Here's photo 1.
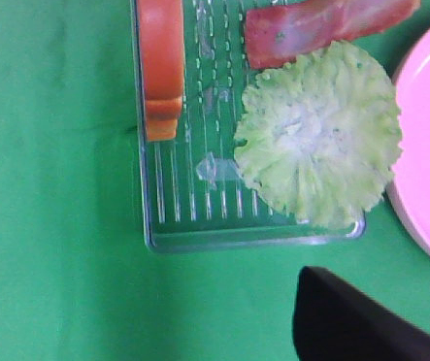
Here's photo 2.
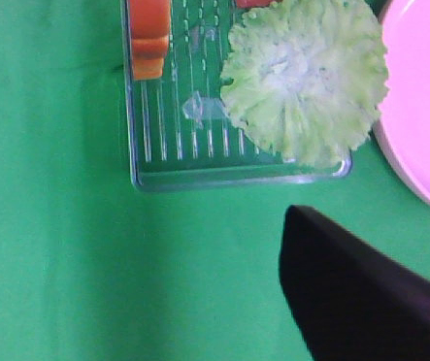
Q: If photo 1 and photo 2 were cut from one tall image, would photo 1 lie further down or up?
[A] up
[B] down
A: A
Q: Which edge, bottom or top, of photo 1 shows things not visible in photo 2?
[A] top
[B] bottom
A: A
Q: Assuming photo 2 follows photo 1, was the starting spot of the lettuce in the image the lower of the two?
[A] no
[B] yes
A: B
